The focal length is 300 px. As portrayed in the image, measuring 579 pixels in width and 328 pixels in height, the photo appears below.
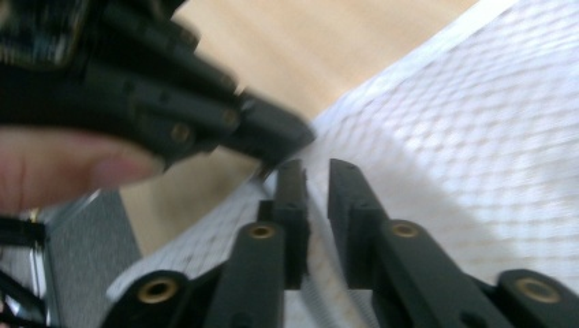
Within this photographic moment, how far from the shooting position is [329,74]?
163 mm

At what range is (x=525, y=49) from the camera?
0.410 ft

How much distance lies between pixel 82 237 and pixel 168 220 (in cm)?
116.8

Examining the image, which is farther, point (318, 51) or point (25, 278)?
point (25, 278)

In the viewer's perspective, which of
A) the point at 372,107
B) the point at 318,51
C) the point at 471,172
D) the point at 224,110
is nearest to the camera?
the point at 224,110

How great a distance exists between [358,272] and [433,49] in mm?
118

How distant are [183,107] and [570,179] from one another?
0.132 metres

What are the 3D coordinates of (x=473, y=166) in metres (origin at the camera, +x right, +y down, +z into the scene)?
(0.073, 0.001, 0.118)

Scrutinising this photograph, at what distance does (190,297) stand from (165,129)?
0.041 metres

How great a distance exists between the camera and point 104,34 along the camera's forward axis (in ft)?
0.256

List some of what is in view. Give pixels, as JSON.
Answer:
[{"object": "mesh", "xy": [478, 123]}]

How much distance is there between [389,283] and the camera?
0.062 meters

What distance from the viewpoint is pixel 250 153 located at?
127mm

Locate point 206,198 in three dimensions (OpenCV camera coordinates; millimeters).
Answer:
(-45, 19, 162)

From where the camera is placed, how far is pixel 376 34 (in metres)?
0.161

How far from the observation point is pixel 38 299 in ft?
3.314

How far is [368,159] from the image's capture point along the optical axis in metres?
0.135

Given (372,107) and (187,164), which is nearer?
(372,107)
